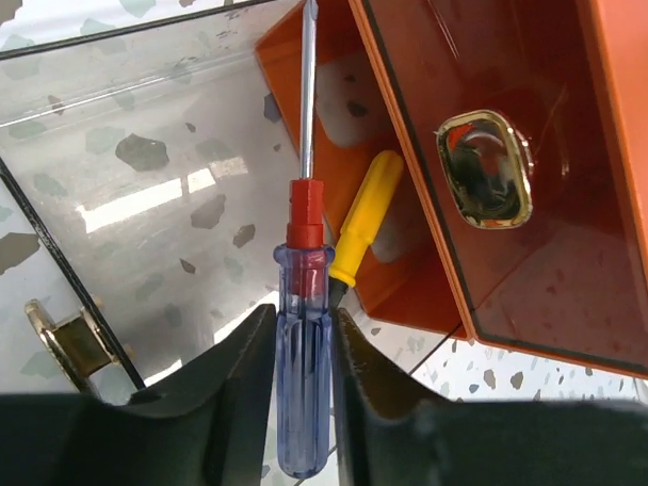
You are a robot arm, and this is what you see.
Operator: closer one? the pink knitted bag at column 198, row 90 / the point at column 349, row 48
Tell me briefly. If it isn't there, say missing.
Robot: missing
